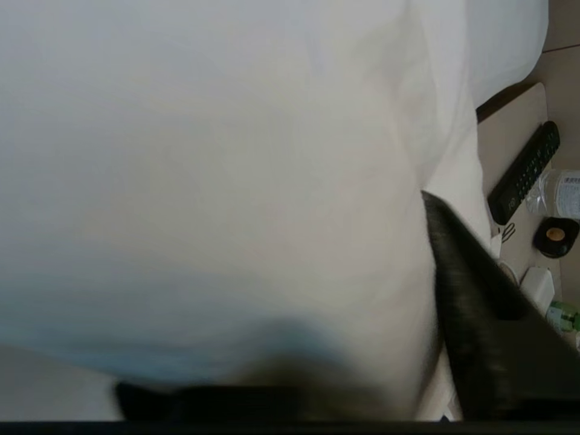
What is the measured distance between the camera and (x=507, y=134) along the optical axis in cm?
54.7

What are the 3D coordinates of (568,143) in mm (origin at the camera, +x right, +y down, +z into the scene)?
(463, -123, 624)

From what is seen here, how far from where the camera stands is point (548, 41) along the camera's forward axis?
0.572m

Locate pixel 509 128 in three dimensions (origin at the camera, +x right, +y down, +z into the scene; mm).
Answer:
(319, -128, 550)

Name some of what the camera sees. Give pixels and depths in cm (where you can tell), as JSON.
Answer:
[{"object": "remote", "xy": [524, 172], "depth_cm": 56.4}, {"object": "duvet", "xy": [190, 151]}]

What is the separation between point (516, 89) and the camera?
1.884ft

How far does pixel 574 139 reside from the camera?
0.614 metres

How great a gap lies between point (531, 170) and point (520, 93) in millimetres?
116

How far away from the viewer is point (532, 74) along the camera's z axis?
0.607 meters

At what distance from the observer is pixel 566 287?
757 millimetres

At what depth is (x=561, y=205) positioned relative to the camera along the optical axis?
57.6 centimetres

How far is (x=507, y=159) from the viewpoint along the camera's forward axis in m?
0.559
